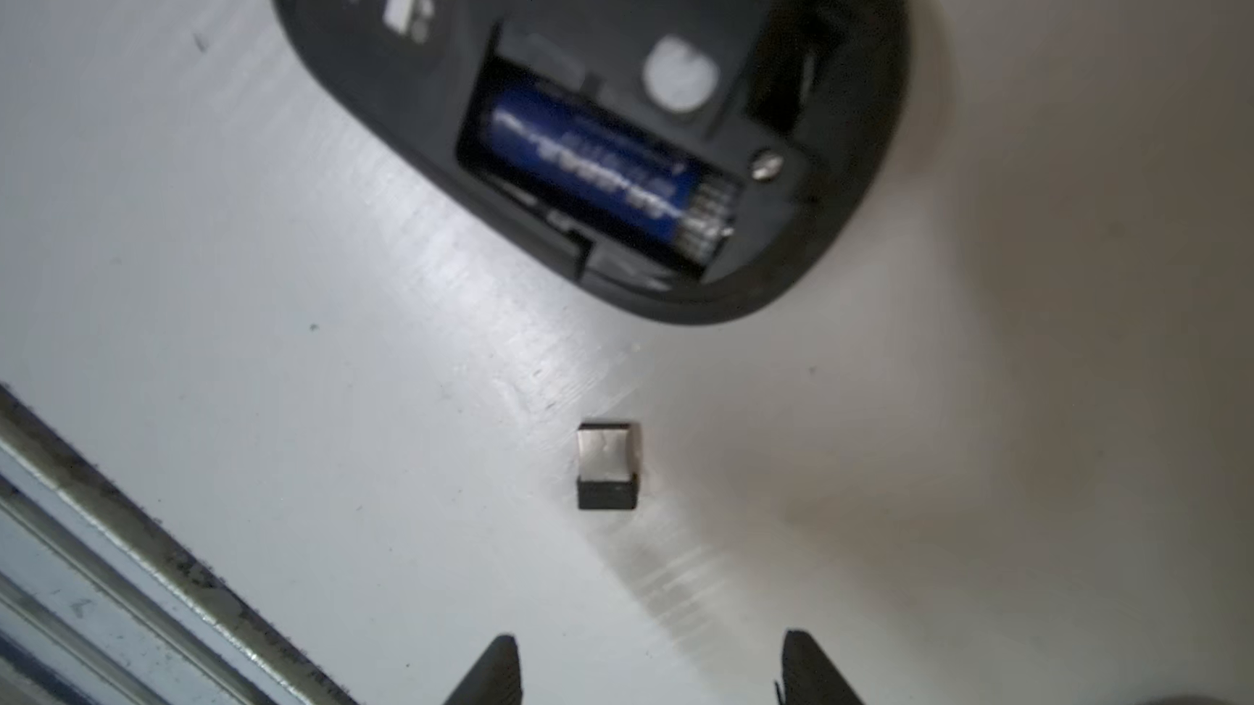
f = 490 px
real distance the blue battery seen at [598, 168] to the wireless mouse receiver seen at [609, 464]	6 cm
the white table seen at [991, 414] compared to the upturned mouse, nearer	The upturned mouse
